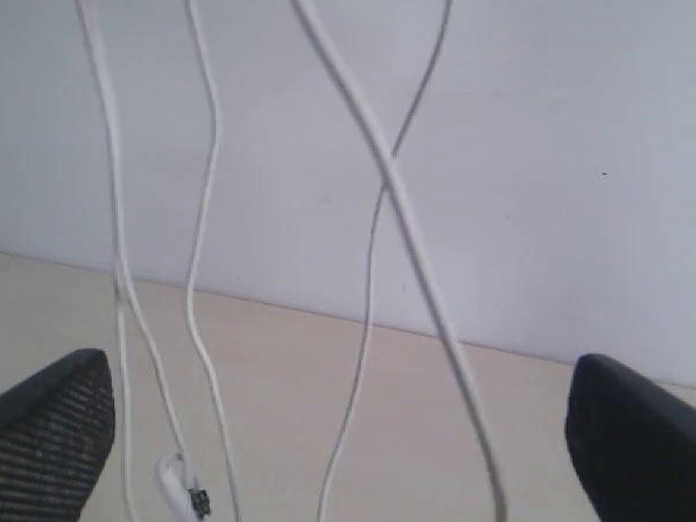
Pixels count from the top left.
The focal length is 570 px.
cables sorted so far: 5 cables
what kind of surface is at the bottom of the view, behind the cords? a plain beige surface
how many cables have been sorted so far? 5 cables have been sorted so far.
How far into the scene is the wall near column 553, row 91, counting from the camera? Somewhere near 40.0 centimeters.
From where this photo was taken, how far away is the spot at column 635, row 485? 9.9 centimeters, roughly.
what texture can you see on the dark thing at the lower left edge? it has fine ridged lines across it.
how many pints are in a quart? two pints
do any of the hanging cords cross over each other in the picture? yes, two of them cross near the middle.
